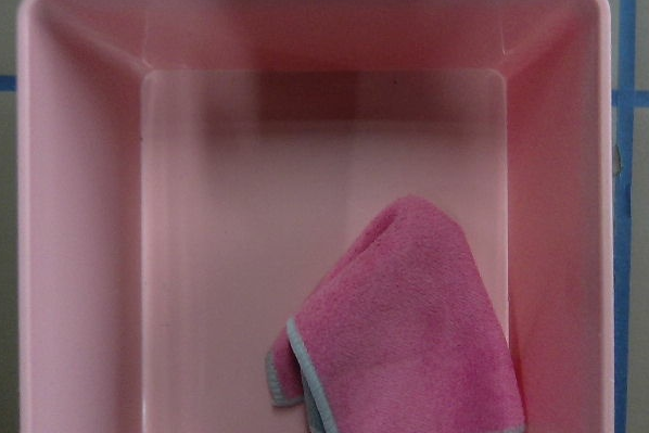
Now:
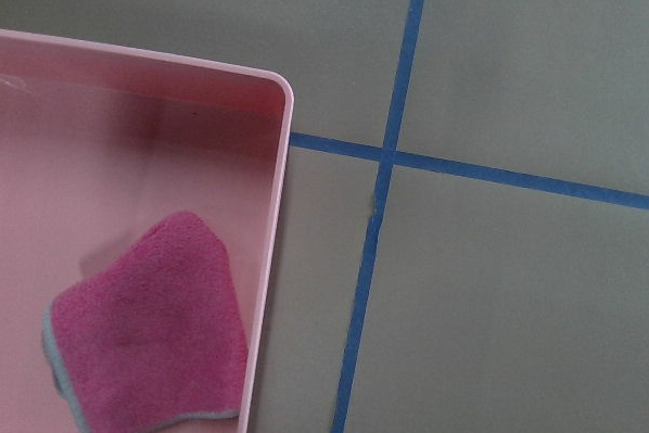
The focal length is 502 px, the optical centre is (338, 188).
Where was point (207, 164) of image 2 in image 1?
[421, 139]
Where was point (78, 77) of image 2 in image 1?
[271, 55]
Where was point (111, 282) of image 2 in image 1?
[362, 288]
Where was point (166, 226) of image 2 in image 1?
[402, 213]
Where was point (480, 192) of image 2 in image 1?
out of view
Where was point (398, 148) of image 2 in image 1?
[637, 86]
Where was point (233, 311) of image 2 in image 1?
[491, 306]
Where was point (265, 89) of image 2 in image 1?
[539, 16]
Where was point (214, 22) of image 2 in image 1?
out of view
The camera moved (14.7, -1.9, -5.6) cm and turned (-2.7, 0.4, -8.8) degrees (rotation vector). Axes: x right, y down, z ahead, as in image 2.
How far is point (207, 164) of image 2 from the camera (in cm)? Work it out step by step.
Same point in image 1: (421, 139)
Lens distortion: small
Corrected for the turn = (421, 139) rotated by (2.7, -0.4, 8.8) degrees = (426, 128)
Disparity in x = 426 - 207 = 219 px
Pixels from centre = 426 - 338 = 88 px
Depth = (focal length * move right - pixels from centre * move ahead) / disparity = (502 * 14.7 - 88 * (-5.6)) / 219 = (7379.4 - (-492.8)) / 219 = 7872.2 / 219 = 35.9 cm
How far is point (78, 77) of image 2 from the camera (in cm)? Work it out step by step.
Same point in image 1: (271, 55)
Lens distortion: small
Corrected for the turn = (271, 55) rotated by (2.7, -0.4, 8.8) degrees = (290, 20)
Disparity in x = 290 - 78 = 212 px
Pixels from centre = 290 - 338 = -48 px
Depth = (focal length * move right - pixels from centre * move ahead) / disparity = (502 * 14.7 - (-48) * (-5.6)) / 212 = (7379.4 - 268.8) / 212 = 7110.6 / 212 = 33.5 cm
